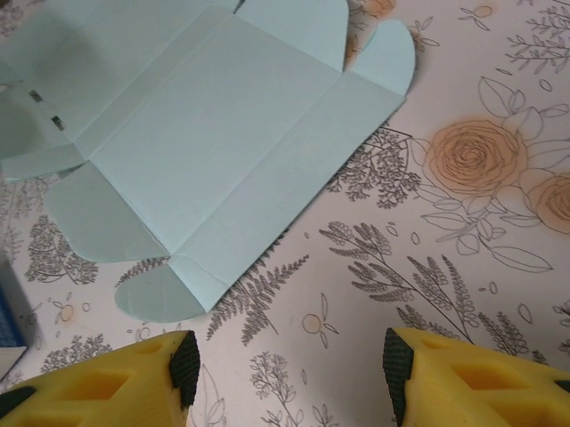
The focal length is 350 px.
Quick one: depth of pixel (28, 237) (cm)? Just the number.
23.2
Estimate the extra distance from the camera to pixel (362, 71) compared with pixel (259, 313). Answer in cm. Just the number.
3.4
Can you tell how far pixel (57, 104) is from the camera (cm)? Just the number.
28.3
Is pixel (117, 137) less than 59 cm away from where the picture was taken? (yes/no)
yes
Please tell me whether pixel (21, 63) or pixel (440, 118) is farther from the camera.
pixel (21, 63)
